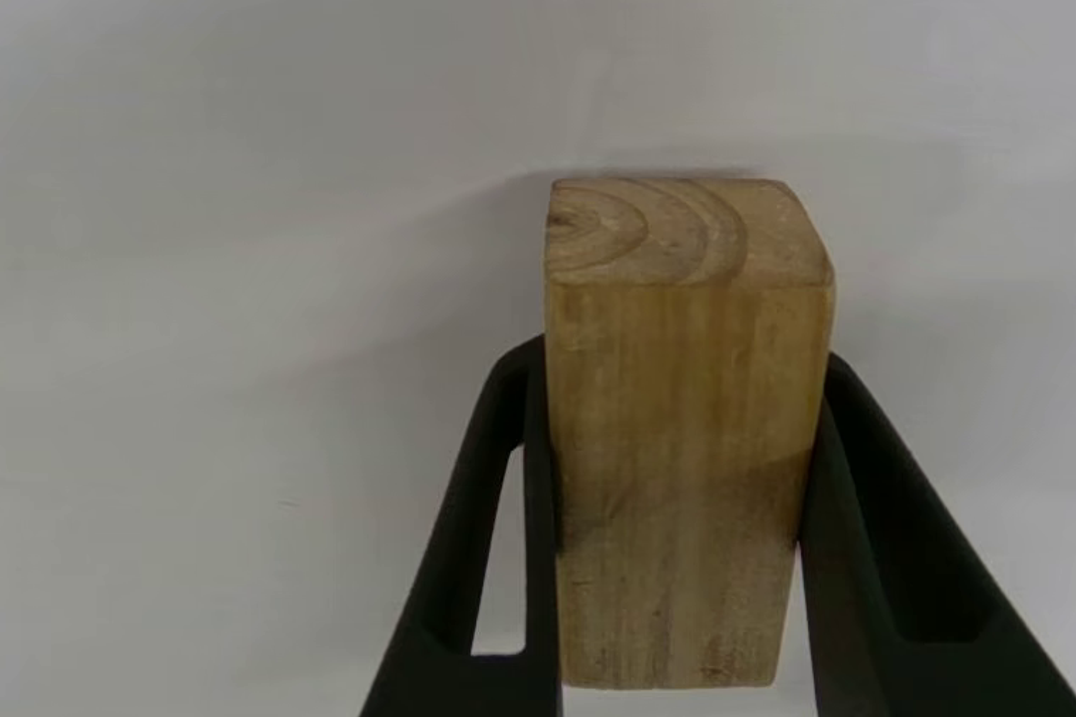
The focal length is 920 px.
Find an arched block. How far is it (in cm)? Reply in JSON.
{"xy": [679, 451], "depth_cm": 10.6}
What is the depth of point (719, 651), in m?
0.124
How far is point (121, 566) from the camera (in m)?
0.161
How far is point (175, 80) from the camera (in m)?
0.116
